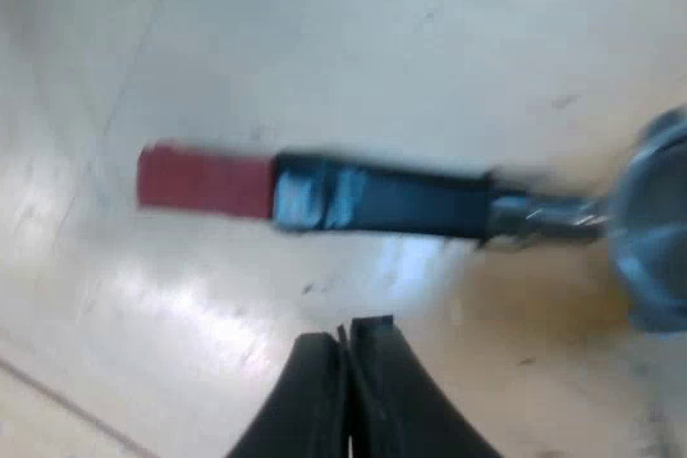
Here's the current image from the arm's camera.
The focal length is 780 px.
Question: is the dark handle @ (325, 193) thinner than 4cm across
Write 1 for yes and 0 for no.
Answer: 1

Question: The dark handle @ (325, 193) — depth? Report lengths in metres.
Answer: It's about 0.245m away.

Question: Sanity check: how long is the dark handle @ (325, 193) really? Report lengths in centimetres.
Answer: My estimate is 6.7cm.

